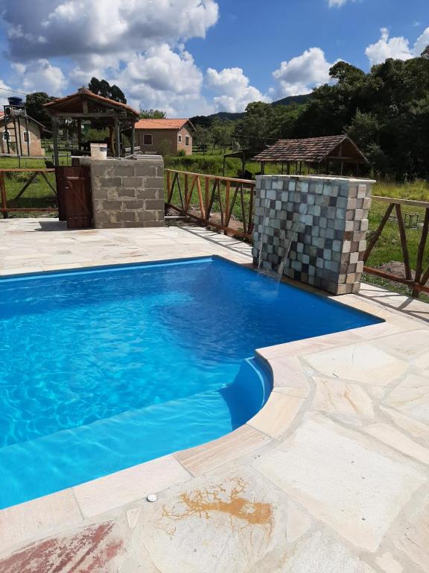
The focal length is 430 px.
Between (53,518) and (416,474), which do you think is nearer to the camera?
(53,518)

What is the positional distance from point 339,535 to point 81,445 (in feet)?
6.32

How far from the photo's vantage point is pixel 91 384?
3.89 m

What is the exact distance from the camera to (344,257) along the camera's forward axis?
5422 millimetres

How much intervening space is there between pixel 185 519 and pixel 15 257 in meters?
6.32

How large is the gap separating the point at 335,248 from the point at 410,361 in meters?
2.08

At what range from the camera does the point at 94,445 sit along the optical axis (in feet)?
10.1

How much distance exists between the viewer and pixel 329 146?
785 inches

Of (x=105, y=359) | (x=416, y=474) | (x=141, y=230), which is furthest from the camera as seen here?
(x=141, y=230)

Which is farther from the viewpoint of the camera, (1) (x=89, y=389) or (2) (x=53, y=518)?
(1) (x=89, y=389)

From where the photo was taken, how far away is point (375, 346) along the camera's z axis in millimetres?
4066

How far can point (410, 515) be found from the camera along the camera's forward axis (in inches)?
80.0

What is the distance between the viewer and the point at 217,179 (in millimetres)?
9258

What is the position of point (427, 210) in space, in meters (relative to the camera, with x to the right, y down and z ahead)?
(2.53, -0.90, 5.08)

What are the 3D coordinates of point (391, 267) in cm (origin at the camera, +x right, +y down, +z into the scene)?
(289, -31, 696)

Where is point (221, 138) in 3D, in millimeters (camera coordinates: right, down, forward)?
(893, -18662, 53844)

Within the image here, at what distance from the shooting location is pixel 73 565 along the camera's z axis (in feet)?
5.63

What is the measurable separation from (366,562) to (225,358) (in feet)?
8.91

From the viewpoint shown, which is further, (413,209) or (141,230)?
(413,209)

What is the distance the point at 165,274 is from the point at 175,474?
491 centimetres

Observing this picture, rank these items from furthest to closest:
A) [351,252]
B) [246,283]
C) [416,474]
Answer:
[246,283], [351,252], [416,474]

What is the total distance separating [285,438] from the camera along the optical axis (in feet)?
8.53

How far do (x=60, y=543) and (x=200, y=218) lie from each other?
938 cm
